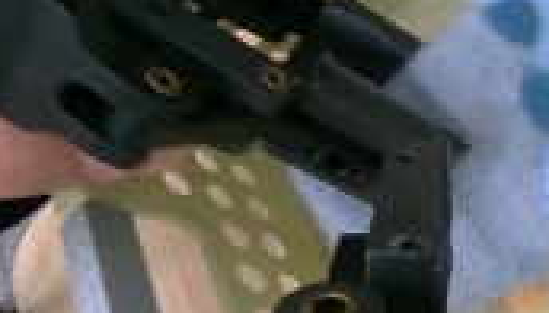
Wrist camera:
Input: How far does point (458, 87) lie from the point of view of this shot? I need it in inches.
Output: 6.2
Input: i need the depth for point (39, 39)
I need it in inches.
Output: 4.7
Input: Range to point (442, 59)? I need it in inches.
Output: 6.2
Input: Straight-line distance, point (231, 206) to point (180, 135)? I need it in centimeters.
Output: 8.7
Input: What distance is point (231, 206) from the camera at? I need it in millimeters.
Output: 212
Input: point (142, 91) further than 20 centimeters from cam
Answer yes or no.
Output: No.
